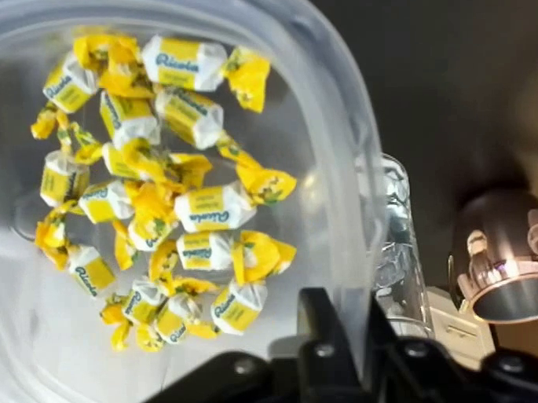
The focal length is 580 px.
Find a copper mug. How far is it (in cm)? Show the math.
Position in the image: (517, 260)
Opposite edges: (489, 191), (531, 321)
Span in pixels = sqrt((531 - 489)^2 + (321 - 191)^2) = 137 px
Actual span: about 12.0 cm
Depth = focal length * actual span / span in pixels = 580 * 12.0 / 137 = 50.8 cm
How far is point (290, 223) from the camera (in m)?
0.198
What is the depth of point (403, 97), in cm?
42.0
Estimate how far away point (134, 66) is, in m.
0.185
